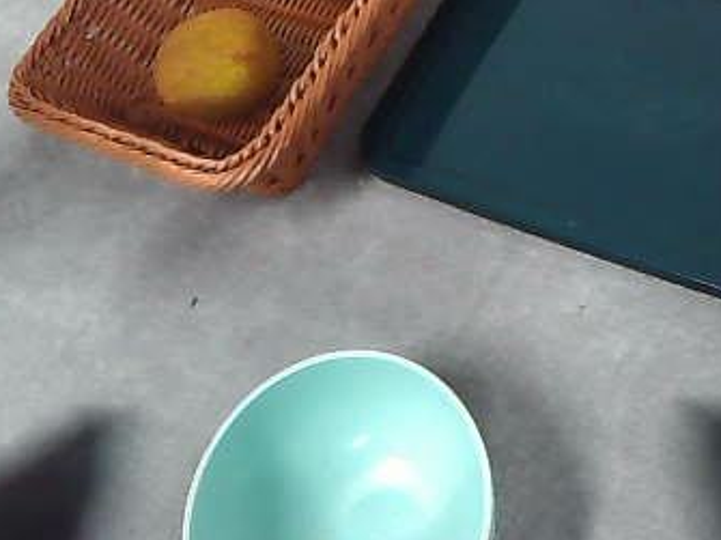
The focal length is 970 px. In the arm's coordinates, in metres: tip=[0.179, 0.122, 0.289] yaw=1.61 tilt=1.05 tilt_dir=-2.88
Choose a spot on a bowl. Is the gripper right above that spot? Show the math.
Bowl: pixel (336, 530)
Spot straight below the gripper: below the picture
Gap right in the picture ≈ -0.131 m
Gap up in the picture ≈ 0.080 m
Picture right, in the arm's axes = (cos(yaw), sin(yaw)) = (cos(1.61), sin(1.61)) = (-0.039, 0.999)
Picture up, in the arm's axes = (-sin(yaw), cos(yaw)) = (-0.999, -0.039)
Move = gap right × picture right + gap up × picture up = -0.131 × (-0.039, 0.999) + 0.080 × (-0.999, -0.039) = (-0.075, -0.134) m
Goal = tip + move = (0.179, 0.122) + (-0.075, -0.134) = (0.104, -0.012) m
Length of the move = √((-0.075)² + (-0.134)²) = 0.154 m
Lined up (within 0.02 m)? 0.154 ≥ 0.02, so no
